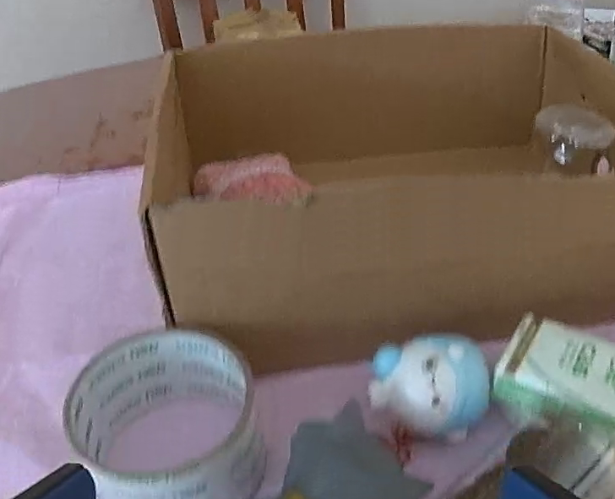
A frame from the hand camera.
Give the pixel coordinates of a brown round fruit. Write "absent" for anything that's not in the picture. absent
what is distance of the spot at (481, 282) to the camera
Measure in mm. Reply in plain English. The depth is 286 mm.
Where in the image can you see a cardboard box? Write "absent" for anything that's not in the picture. (425, 253)
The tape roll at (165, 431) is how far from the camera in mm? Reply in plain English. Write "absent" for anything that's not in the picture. 286 mm from the camera.
